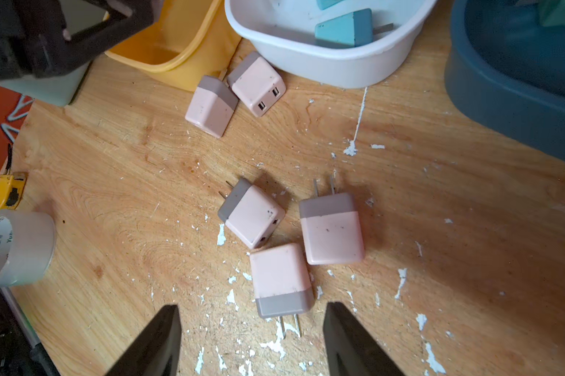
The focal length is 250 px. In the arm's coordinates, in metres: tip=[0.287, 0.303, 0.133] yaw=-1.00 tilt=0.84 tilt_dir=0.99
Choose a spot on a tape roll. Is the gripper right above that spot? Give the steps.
Tape roll: at (19, 248)
Spot straight below the gripper: (305, 288)
Error right in the picture ≈ -0.360 m
Error up in the picture ≈ 0.024 m
Picture right, in the arm's axes = (cos(yaw), sin(yaw)) = (cos(-1.00), sin(-1.00)) = (0.540, -0.841)
Picture up, in the arm's axes = (-sin(yaw), cos(yaw)) = (0.841, 0.540)
Move = error right × picture right + error up × picture up = -0.360 × (0.540, -0.841) + 0.024 × (0.841, 0.540) = (-0.174, 0.316) m
New position = tip + move = (0.287, 0.303) + (-0.174, 0.316) = (0.113, 0.619) m
Length of the move = √((-0.174)² + 0.316²) = 0.361 m
Lined up (within 0.02 m)? 0.361 ≥ 0.02, so no
